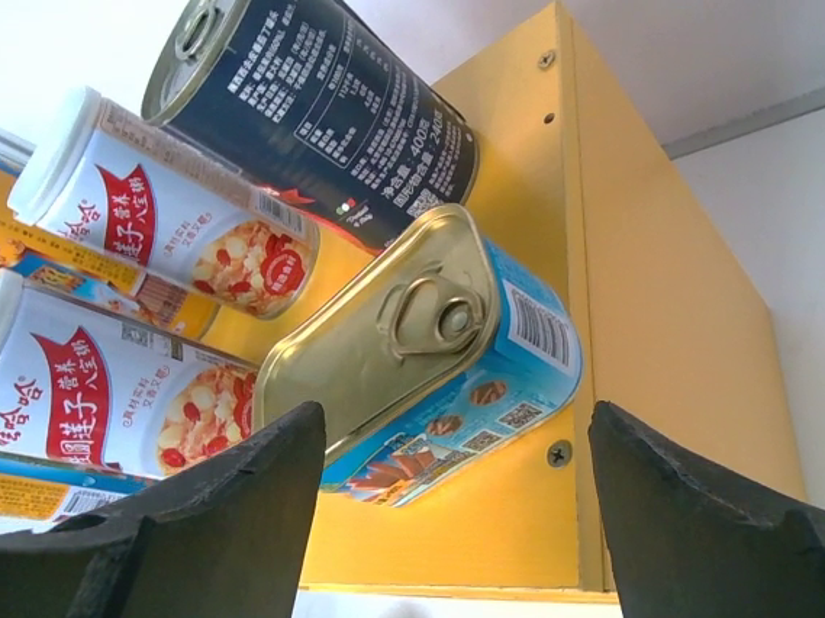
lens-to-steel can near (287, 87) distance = 18 cm.
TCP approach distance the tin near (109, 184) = 12 cm.
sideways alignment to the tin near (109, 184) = 14 cm to the left.
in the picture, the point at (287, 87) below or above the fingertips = Above.
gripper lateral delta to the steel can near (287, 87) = 5 cm to the left.
